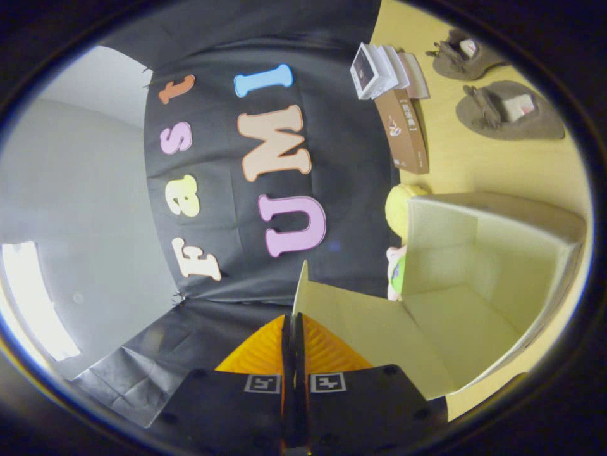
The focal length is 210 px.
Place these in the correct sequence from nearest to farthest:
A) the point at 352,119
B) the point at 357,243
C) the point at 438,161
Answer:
the point at 438,161 → the point at 352,119 → the point at 357,243

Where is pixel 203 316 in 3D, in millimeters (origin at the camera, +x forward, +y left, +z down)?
(934, 541, 545)

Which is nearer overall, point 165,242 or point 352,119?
point 352,119

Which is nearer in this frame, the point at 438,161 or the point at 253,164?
the point at 438,161

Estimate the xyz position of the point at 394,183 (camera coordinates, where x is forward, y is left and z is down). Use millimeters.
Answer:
(855, -409, -233)

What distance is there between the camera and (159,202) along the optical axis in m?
0.975

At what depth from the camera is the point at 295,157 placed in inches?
33.71

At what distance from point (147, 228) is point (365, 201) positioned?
4.068ft

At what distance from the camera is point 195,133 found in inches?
33.24

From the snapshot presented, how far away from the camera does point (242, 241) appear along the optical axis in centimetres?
99.3

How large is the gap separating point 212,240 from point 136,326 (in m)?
0.857

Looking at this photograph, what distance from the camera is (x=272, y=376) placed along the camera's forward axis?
62 mm

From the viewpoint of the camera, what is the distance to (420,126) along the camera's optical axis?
0.437 m

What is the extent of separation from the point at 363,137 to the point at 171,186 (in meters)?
1.005

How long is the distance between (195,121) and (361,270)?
3.983 feet

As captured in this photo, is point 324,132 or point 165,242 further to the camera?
point 165,242

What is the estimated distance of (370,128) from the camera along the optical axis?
0.786 meters

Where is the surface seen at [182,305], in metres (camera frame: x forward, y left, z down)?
(1.042, 0.748, 0.545)

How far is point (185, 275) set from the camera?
110.1 cm

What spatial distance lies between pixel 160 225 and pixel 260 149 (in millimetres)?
769

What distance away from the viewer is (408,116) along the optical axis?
0.411 meters

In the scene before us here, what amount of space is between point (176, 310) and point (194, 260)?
0.399 metres

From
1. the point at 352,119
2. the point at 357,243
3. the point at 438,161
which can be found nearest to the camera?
the point at 438,161
